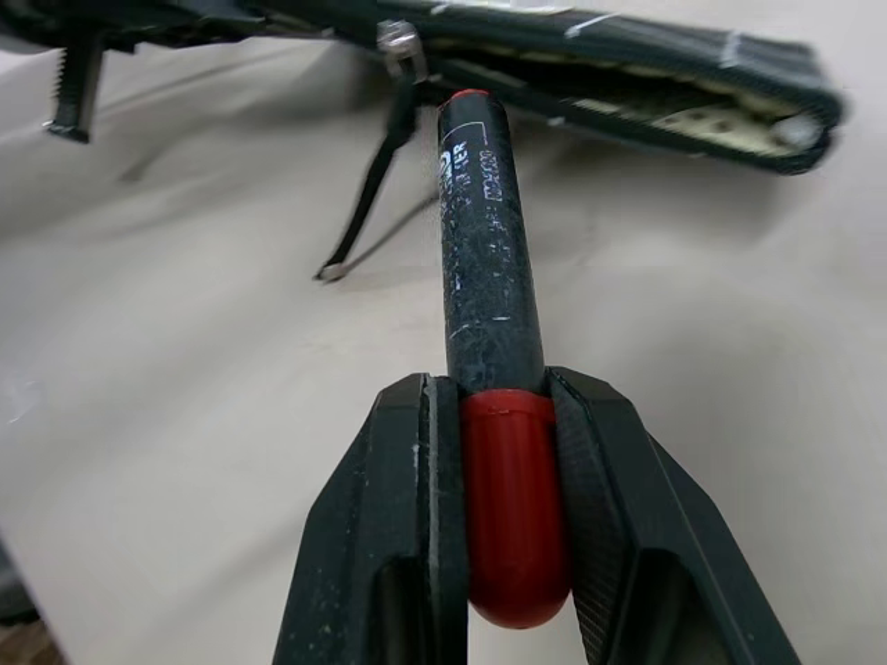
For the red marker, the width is 0.016 m.
